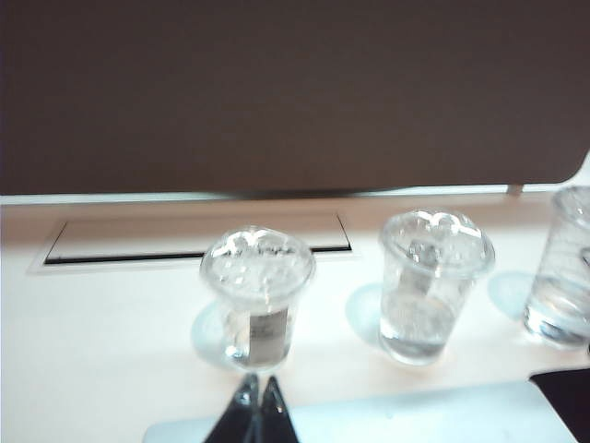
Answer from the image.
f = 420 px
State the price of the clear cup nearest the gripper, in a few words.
Can't tell from the photo.
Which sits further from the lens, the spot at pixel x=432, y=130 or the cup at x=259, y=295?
the spot at pixel x=432, y=130
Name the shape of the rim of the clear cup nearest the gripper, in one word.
Round
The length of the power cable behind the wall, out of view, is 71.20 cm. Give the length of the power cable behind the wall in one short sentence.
The power cable is 71.20 cm long.
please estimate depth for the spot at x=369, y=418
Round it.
0.33 m
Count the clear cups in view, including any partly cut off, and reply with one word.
Three
